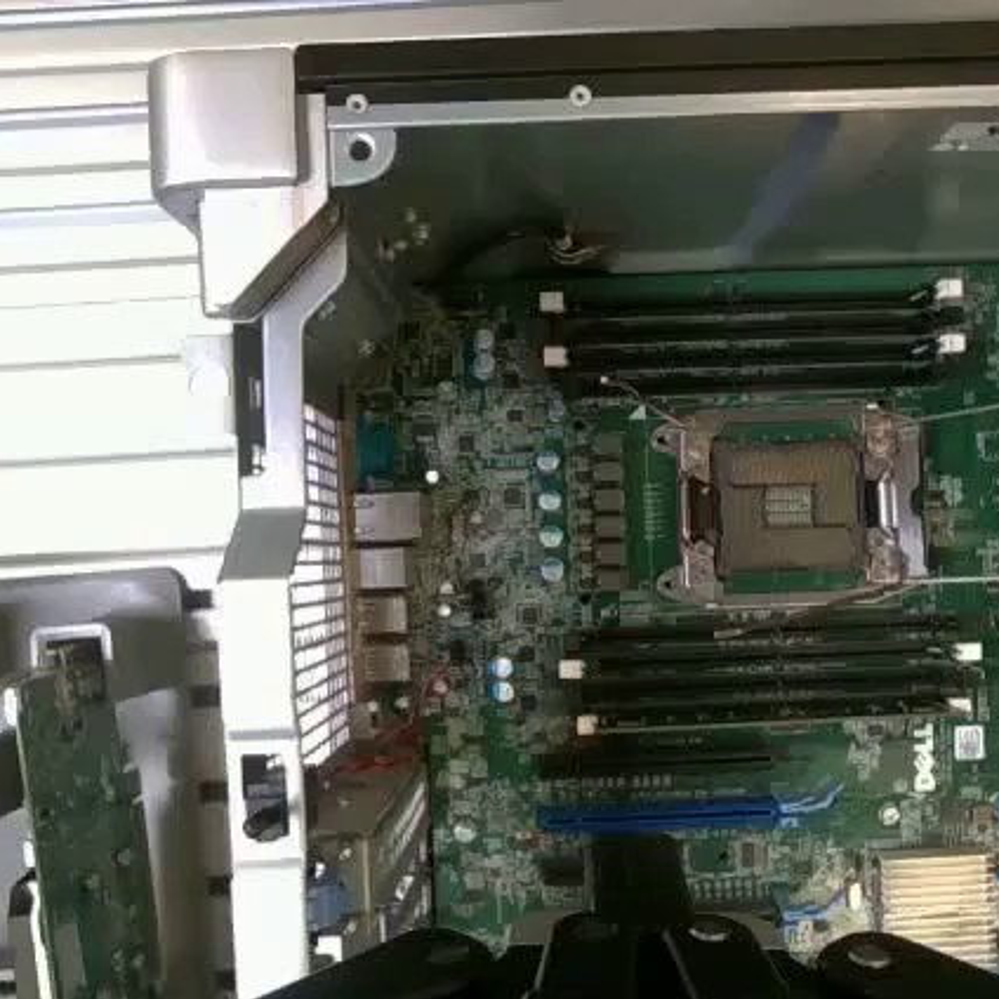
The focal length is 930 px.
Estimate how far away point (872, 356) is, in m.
0.35
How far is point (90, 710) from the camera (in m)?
0.33
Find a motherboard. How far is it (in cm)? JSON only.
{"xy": [759, 566], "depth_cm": 35.2}
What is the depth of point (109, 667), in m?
0.34
